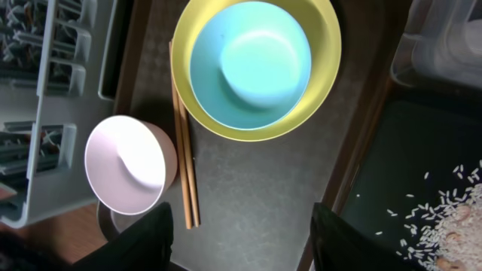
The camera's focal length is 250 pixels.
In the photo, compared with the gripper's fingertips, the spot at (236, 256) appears lower.
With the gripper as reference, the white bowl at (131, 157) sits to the left.
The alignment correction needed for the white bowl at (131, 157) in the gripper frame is 14.9 centimeters to the left and 9.7 centimeters down.
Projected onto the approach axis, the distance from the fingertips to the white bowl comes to 21.9 centimeters.
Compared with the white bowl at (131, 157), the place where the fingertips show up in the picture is lower.
